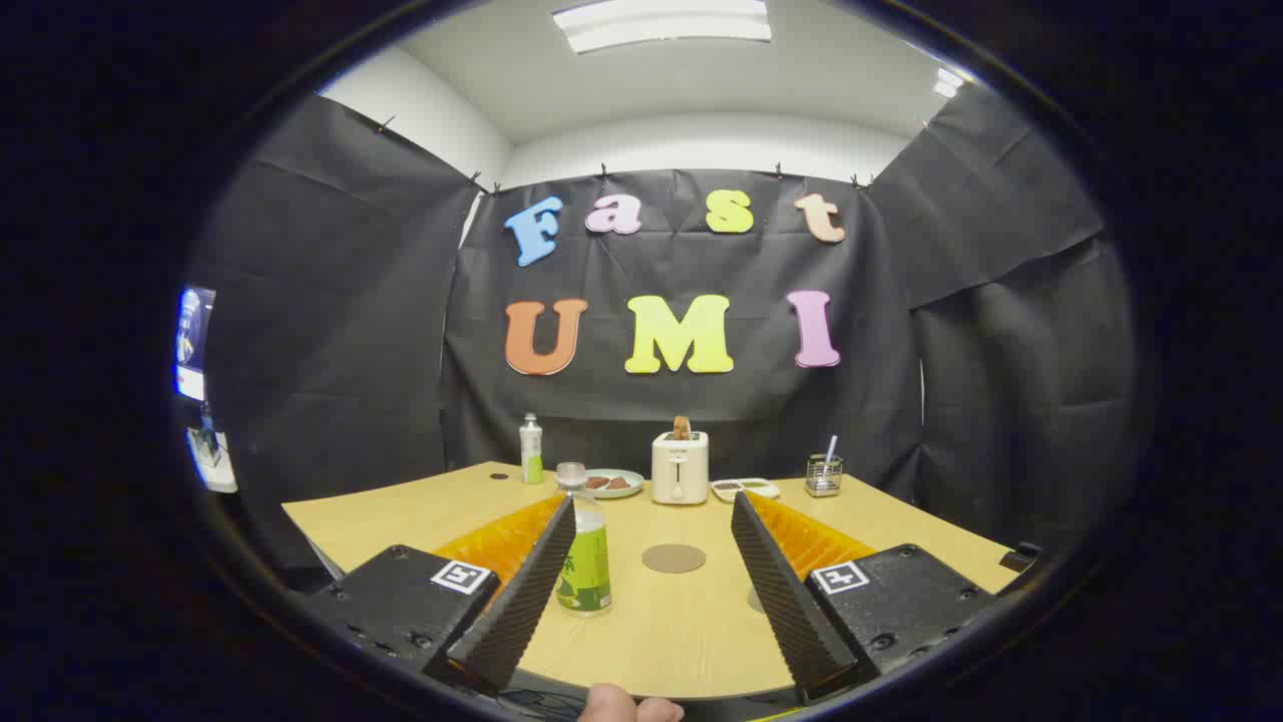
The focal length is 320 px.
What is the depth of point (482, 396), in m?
1.03
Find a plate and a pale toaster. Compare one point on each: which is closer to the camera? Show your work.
Plate: pixel (613, 482), depth ≈ 77.5 cm
Pale toaster: pixel (680, 467), depth ≈ 65.9 cm
Comparison: 65.9 < 77.5
Answer: pale toaster
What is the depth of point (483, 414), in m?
1.03
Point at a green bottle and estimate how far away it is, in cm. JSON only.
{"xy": [570, 474], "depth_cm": 27.5}
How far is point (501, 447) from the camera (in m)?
1.01
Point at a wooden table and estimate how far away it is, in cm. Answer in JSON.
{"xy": [402, 515], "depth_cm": 39.3}
